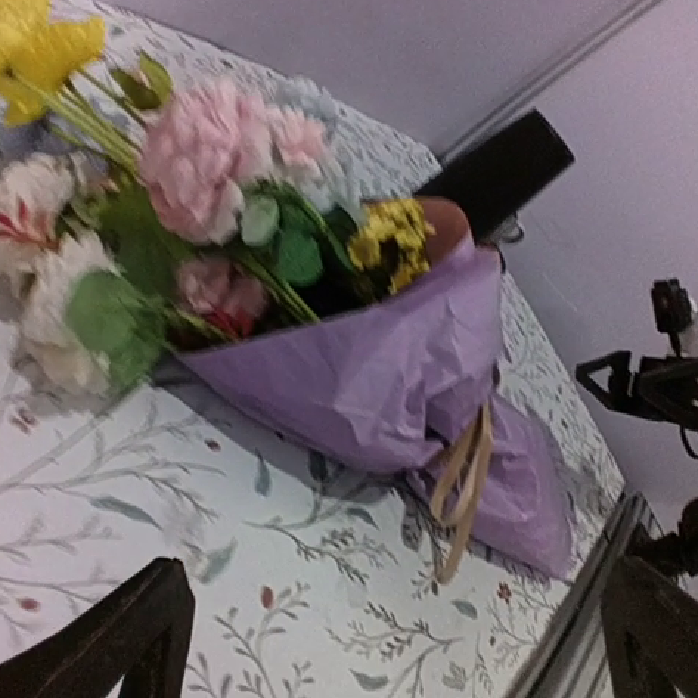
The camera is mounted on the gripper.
Question: distance gripper fingertips→the tan ribbon at (467, 455)?
Answer: 23.2 cm

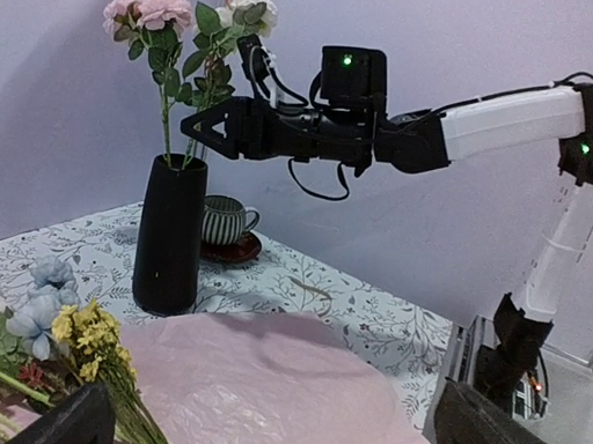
Question: distance gripper fingertips→the black vase at (167, 256)?
Answer: 42.7 cm

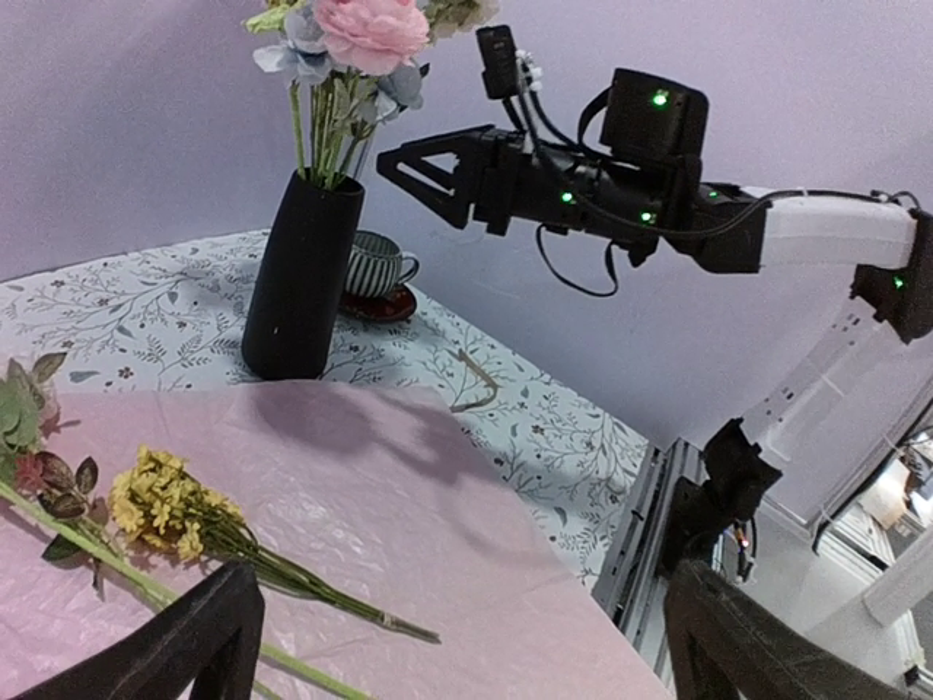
Question: distance gripper fingertips→the black vase at (302, 270)?
Answer: 39.3 cm

